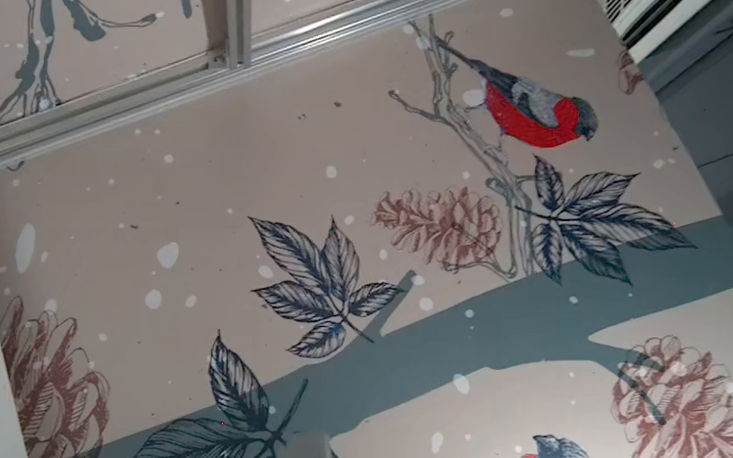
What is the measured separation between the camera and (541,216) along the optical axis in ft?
2.750

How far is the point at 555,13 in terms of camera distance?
943 millimetres

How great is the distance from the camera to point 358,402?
2.399 ft

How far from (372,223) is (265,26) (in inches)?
11.95

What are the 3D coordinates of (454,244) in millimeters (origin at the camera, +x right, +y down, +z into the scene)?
(106, 22, 809)

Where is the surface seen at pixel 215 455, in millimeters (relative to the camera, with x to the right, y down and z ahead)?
(-193, 272, 683)

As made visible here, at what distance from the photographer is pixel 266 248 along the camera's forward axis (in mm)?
766

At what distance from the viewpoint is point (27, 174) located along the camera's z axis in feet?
2.420

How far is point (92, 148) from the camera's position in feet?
2.510

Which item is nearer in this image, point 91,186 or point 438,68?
point 91,186

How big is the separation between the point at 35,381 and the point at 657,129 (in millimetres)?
897

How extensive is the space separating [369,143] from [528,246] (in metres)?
0.246

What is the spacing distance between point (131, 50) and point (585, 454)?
75.3 centimetres

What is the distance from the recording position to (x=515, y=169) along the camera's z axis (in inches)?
33.62

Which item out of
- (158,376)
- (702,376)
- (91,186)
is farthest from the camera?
(702,376)

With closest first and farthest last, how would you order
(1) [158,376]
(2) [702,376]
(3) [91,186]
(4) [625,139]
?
(1) [158,376]
(3) [91,186]
(2) [702,376]
(4) [625,139]

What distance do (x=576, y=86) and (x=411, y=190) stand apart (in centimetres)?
27.2

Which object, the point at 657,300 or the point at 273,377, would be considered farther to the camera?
the point at 657,300

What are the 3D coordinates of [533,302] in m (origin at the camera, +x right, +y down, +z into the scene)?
(0.203, 0.094, 0.802)

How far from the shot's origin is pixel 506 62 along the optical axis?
905mm

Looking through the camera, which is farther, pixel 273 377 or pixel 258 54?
pixel 258 54

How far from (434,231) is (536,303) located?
6.06 inches

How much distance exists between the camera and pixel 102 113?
765 millimetres
